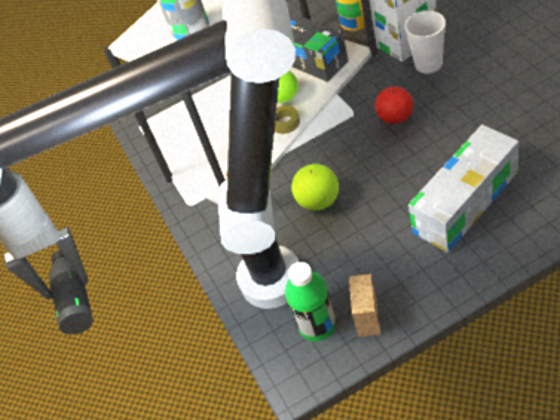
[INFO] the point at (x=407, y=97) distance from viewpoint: 1.44 meters
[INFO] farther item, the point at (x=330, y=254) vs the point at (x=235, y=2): the point at (x=330, y=254)
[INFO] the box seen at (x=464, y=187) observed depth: 1.26 meters
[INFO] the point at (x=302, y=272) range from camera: 1.15 meters
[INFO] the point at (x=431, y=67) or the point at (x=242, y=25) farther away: the point at (x=431, y=67)
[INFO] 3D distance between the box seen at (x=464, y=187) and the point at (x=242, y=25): 0.52 meters
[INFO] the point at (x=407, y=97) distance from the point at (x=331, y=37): 0.19 meters
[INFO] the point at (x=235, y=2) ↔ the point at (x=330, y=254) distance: 0.53 meters
